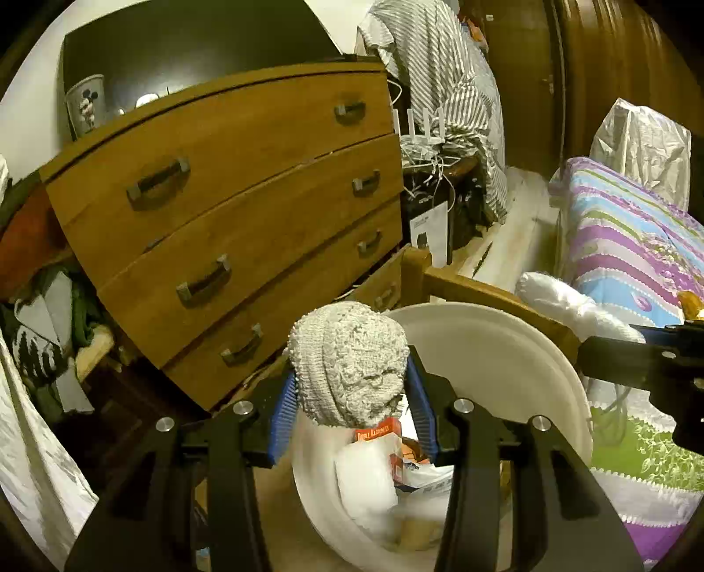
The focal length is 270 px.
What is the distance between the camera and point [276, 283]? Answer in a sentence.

From the lens, point [276, 283] is about 0.543 m away.

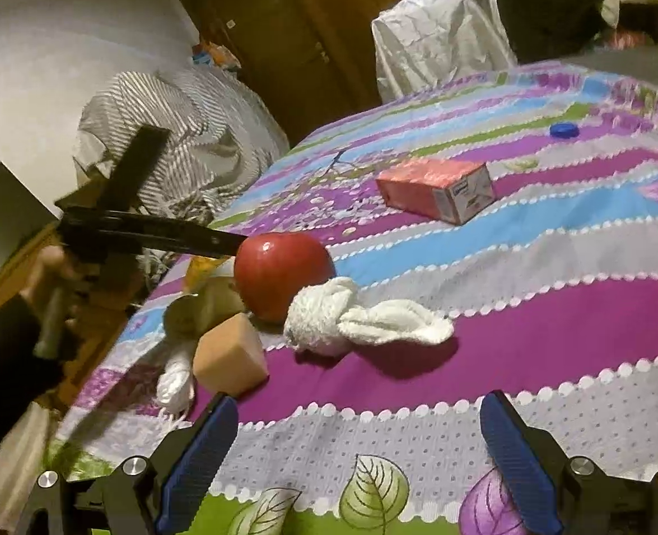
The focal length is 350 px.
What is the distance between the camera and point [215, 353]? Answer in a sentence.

From the lens, point [215, 353] is about 0.190 m away.

